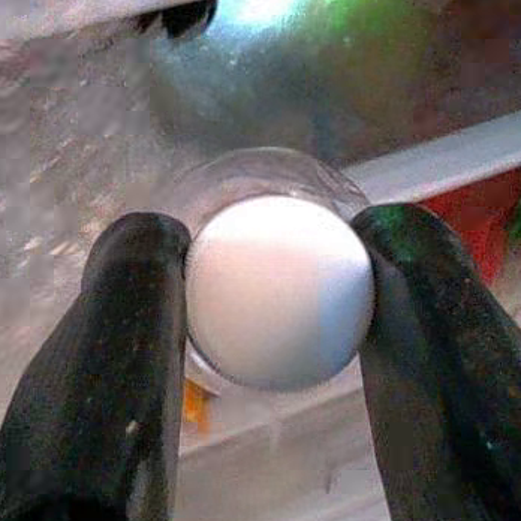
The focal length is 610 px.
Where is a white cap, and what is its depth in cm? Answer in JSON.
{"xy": [279, 285], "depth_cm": 8.8}
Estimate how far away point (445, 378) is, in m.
0.064
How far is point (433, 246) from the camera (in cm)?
8.4
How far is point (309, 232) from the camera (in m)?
0.089
